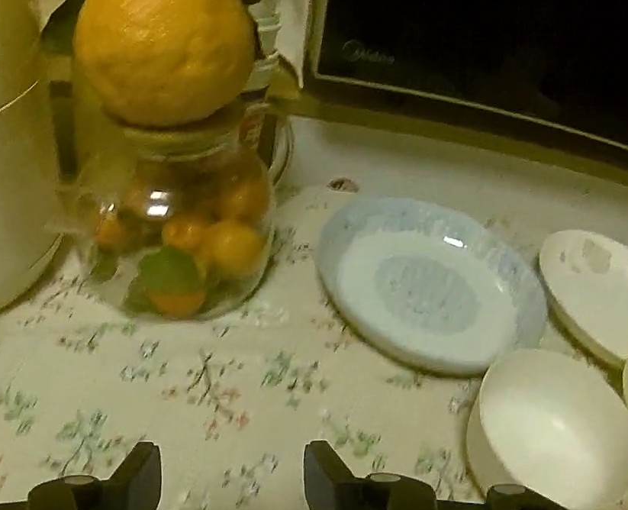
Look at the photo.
When the spot at (386, 256) and the spot at (230, 464) are compared by distance to the camera, the closer is the spot at (230, 464).
Along the camera's viewing axis, the spot at (384, 106) is 48.8 centimetres out.
In this photo, of the spot at (546, 160) and the spot at (71, 138), the more distant one is the spot at (546, 160).
Measured from the camera, the farther of the spot at (218, 134) and the spot at (590, 127) is the spot at (590, 127).
